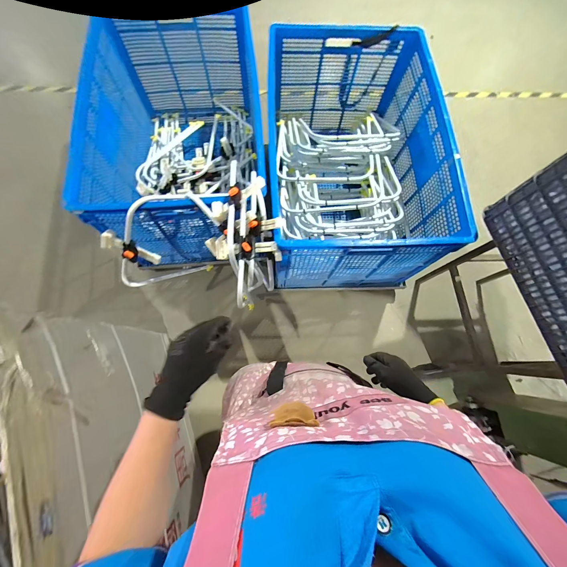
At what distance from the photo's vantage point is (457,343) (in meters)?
1.46

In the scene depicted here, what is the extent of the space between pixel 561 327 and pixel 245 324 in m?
1.22

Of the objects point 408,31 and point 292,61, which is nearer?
point 408,31

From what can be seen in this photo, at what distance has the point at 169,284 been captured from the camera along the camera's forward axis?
1.48m

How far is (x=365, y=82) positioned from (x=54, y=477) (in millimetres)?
1906

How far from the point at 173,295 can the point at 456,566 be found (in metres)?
1.51

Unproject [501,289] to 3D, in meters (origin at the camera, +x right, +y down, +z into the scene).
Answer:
(1.318, 0.038, 1.575)

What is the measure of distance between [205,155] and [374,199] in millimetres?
915

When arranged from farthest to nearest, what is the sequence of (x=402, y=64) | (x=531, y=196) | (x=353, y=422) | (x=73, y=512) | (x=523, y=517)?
(x=402, y=64) > (x=531, y=196) > (x=73, y=512) > (x=353, y=422) > (x=523, y=517)

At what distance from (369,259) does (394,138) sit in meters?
0.64

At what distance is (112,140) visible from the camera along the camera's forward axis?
122.2 cm

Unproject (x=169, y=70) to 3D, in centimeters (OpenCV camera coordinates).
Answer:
(-64.3, -120.3, 147.1)

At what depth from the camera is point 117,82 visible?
1303mm

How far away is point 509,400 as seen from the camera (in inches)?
43.49

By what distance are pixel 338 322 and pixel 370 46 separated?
4.583 ft

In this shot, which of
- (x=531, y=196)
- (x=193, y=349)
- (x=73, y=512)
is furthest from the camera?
(x=531, y=196)

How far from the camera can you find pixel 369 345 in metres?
1.47

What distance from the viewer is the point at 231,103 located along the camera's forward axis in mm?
1631

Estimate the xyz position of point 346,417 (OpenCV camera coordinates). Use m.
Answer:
(0.065, 0.138, 0.267)

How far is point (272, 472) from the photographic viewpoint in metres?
0.20

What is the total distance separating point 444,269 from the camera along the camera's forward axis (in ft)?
4.32

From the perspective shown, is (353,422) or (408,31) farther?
(408,31)
